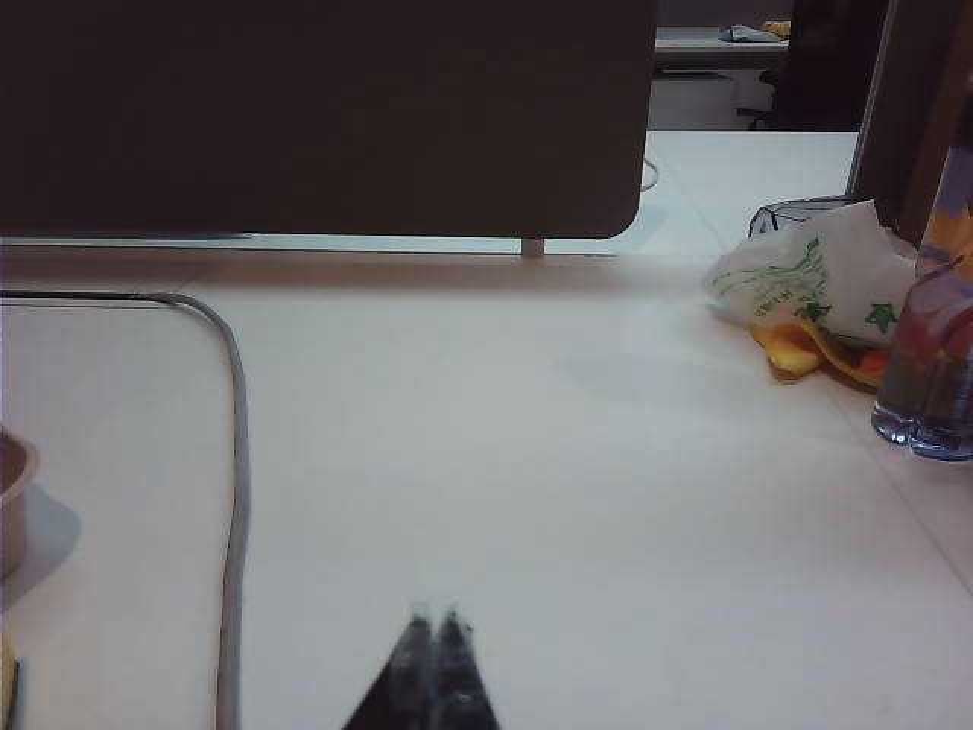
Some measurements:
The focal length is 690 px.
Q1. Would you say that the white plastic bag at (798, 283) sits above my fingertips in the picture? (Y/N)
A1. Y

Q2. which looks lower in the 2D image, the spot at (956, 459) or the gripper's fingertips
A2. The gripper's fingertips

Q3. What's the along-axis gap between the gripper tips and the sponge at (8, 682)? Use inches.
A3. 3.8 in

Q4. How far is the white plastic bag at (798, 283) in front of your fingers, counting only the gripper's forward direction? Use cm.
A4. 37.0 cm

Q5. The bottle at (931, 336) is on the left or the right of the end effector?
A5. Right

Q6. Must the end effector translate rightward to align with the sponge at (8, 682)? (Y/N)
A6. N

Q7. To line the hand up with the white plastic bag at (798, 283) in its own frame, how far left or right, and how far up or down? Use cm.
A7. Right by 20.6 cm, then down by 11.8 cm

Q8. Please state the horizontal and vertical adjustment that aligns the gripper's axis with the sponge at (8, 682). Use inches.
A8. Left by 7.1 in, then down by 6.4 in

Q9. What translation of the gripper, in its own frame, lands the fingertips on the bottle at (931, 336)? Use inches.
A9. Right by 9.1 in, then down by 3.8 in, then forward by 10.2 in

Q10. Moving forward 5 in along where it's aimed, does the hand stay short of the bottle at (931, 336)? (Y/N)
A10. Y

